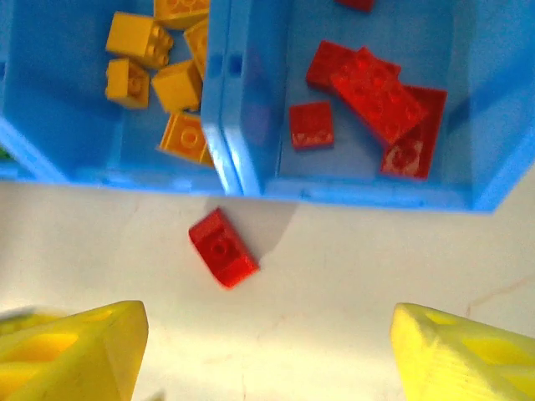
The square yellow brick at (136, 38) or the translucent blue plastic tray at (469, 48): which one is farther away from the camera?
Farther: the square yellow brick
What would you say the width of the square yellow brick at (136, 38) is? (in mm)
50 millimetres
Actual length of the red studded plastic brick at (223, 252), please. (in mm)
My estimate is 58 millimetres.
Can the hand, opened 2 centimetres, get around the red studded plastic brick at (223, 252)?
no
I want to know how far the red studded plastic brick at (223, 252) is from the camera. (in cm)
I'd say 26.3 centimetres.
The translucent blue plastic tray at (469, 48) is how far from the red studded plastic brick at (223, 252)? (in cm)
Estimated: 22.2 centimetres.
